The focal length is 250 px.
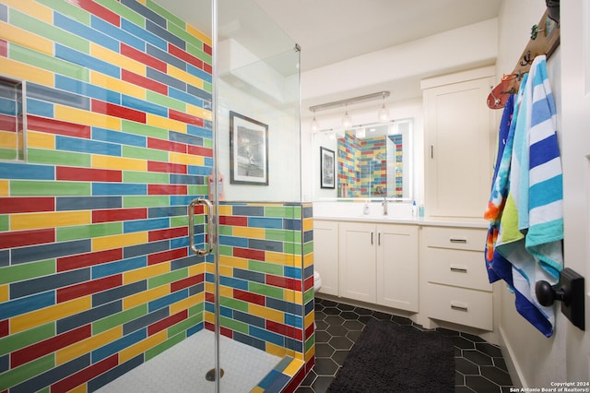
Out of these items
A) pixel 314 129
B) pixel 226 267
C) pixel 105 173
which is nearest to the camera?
pixel 105 173

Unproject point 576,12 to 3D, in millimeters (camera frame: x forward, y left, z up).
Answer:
(542, -604, 395)

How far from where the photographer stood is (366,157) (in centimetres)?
297

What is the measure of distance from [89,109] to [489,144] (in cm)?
277

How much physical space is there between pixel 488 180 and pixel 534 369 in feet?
4.51

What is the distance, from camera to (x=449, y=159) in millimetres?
2182

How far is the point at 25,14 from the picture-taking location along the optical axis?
114 centimetres

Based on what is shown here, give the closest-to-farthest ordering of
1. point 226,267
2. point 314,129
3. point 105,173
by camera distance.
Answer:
1. point 105,173
2. point 226,267
3. point 314,129

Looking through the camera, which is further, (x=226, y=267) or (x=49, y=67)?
(x=226, y=267)

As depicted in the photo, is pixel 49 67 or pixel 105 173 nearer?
pixel 49 67

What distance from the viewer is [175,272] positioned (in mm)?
1794

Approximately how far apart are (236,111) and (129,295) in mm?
1336

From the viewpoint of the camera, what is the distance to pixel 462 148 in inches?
84.2

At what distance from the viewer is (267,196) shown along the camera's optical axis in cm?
169

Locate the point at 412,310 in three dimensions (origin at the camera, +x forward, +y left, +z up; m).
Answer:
(2.18, -1.02, -0.98)

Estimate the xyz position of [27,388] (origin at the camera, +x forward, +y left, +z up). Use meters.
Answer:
(1.13, 1.20, -0.86)

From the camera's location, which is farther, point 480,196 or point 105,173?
point 480,196

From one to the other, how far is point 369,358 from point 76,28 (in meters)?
2.59

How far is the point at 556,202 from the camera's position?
2.57 ft

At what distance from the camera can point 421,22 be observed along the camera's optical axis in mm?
1983

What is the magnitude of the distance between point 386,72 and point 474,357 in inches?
91.8

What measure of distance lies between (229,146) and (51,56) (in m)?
0.93

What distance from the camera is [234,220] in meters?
1.70
